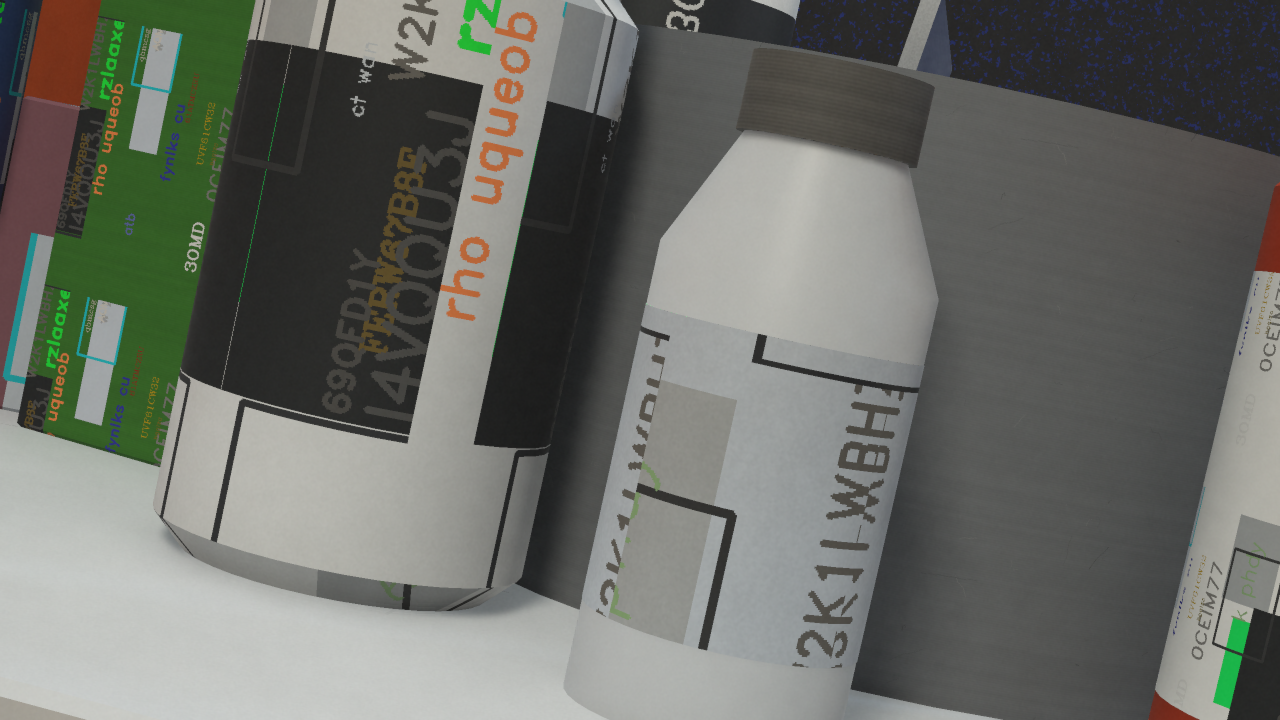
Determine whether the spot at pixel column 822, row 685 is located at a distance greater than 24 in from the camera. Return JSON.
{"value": false}
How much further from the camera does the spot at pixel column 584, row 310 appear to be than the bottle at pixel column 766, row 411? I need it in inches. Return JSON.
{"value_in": 3.9}
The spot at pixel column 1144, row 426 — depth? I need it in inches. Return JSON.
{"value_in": 15.7}
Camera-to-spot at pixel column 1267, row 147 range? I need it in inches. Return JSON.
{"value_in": 129.6}
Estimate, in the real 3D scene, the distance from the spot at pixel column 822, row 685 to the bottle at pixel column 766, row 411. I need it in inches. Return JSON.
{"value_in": 1.8}
